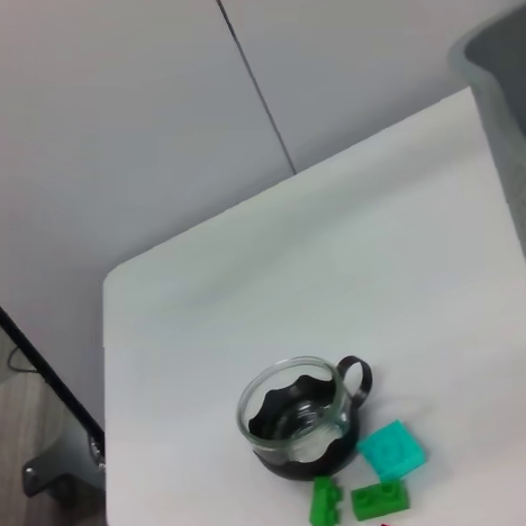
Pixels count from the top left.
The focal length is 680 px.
Quick check: width of the teal block seen at (x=391, y=451), in millimetres? Answer: Roughly 32mm
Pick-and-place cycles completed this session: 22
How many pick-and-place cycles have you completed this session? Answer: I have completed 22 pick-and-place cycles this session.
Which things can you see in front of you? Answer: I can see a glass cup with a black holder, a teal block, green toy pieces, a white table and part of a grey container.
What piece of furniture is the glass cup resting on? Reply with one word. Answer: Table
Give me the direct distance from the teal block seen at (x=391, y=451) to the table seen at (x=316, y=292). Measure in millimetres. Answer: Roughly 201mm
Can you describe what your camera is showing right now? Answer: A glass cup in a black holder with a handle sits on a white table beside a few teal and green toy blocks.
